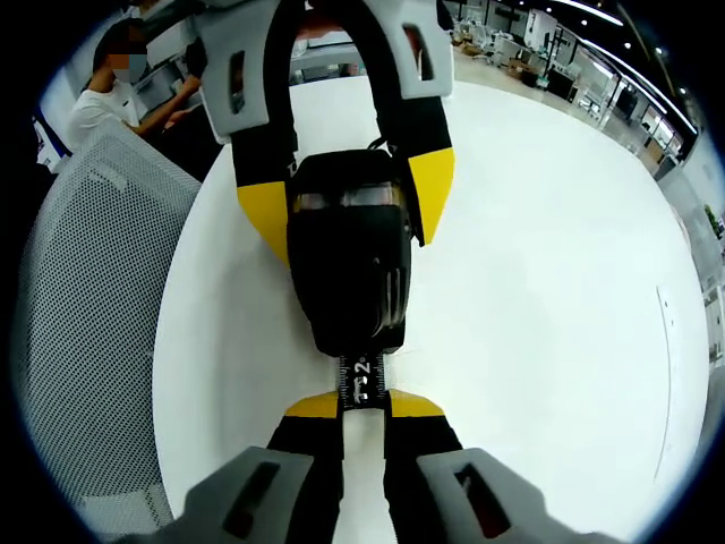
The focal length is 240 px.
Prompt: is the blade at (359, 380) behind pixel (195, 279) depth-wise
Response: No

Prompt: is pixel (529, 149) behind pixel (237, 184) depth-wise
Response: Yes

Prompt: is pixel (247, 129) behind pixel (552, 152) depth-wise
Response: No

Prompt: Depth to pixel (350, 210), please. (Unit: cm) Roughly is fine. Say it as you would aloud.
Response: Seven centimetres

Prompt: Can you estimate how far the blade at (359, 380) is from pixel (237, 184), in cm? Roughly is fine. Say it as you would aloud.
Response: Eleven centimetres

Prompt: Give the 3D distance separating pixel (552, 152) and pixel (448, 85). (Unit: cm) Roughly is fine. Say it as you would aloud.
Response: Twenty-nine centimetres

